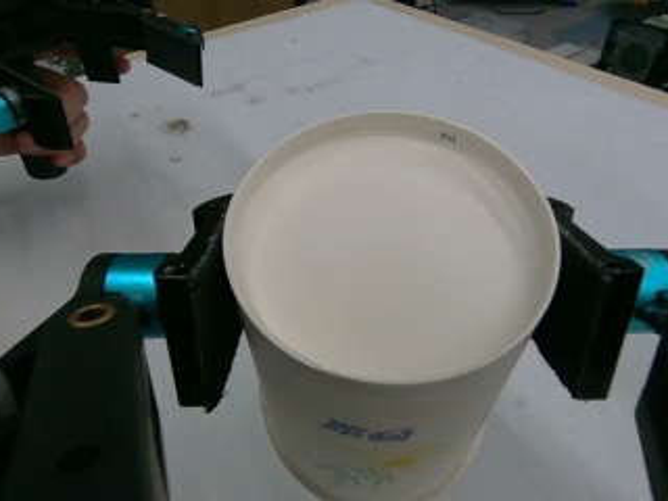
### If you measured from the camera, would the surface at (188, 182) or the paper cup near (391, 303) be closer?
paper cup near (391, 303)

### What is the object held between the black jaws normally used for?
It is normally used for holding drinks or food.

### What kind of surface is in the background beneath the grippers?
It is a flat, whitish tabletop with some dark smudges on it.

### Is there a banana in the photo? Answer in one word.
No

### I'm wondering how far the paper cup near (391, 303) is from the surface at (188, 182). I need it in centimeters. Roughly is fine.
29

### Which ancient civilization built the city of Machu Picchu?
The Inca civilization built Machu Picchu.

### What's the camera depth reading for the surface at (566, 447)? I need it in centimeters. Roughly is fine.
19

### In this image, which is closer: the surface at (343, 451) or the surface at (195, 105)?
surface at (343, 451)

